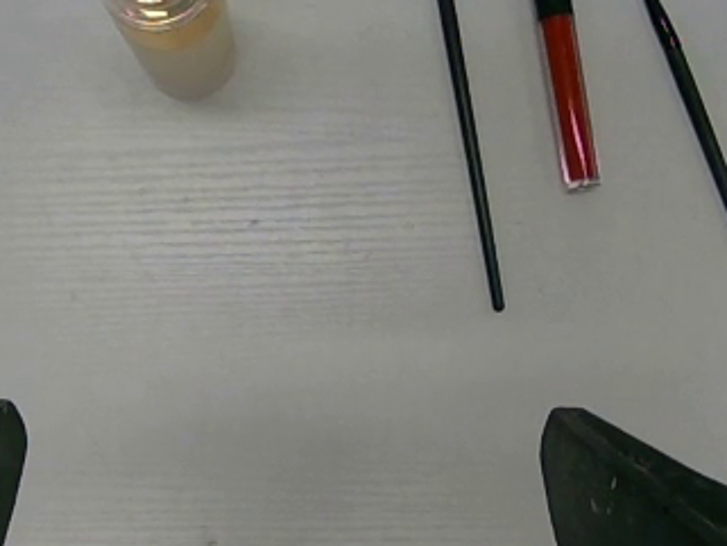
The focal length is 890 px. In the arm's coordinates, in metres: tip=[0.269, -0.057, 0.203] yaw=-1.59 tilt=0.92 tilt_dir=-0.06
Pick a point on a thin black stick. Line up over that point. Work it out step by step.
Thin black stick: at (703, 130)
Spot straight below the gripper: (274, 382)
Error right in the picture ≈ 0.164 m
Error up in the picture ≈ 0.098 m
Picture right, in the arm's axes = (cos(yaw), sin(yaw)) = (cos(-1.59), sin(-1.59)) = (-0.019, -1.000)
Picture up, in the arm's axes = (-sin(yaw), cos(yaw)) = (1.000, -0.019)
Move = error right × picture right + error up × picture up = 0.164 × (-0.019, -1.000) + 0.098 × (1.000, -0.019) = (0.095, -0.166) m
New position = tip + move = (0.269, -0.057) + (0.095, -0.166) = (0.364, -0.223) m
Length of the move = √(0.095² + (-0.166)²) = 0.191 m
Lined up to begin with (within 0.02 m)? 0.191 ≥ 0.02, so no
